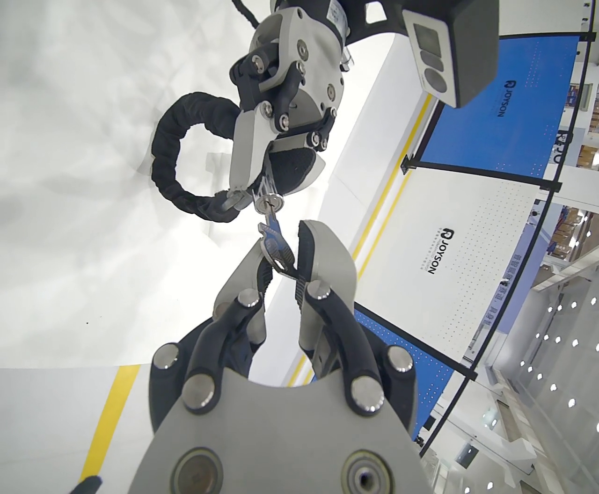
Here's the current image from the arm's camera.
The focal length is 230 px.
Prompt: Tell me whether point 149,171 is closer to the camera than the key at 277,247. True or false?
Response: False.

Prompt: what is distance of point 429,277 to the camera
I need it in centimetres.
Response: 184.8 cm.

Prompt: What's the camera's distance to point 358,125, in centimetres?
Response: 150.5 cm.

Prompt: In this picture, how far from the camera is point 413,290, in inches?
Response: 75.5 in.

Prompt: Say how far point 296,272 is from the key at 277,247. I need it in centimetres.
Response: 1.6 cm.

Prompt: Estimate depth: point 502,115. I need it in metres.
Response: 1.611 m.

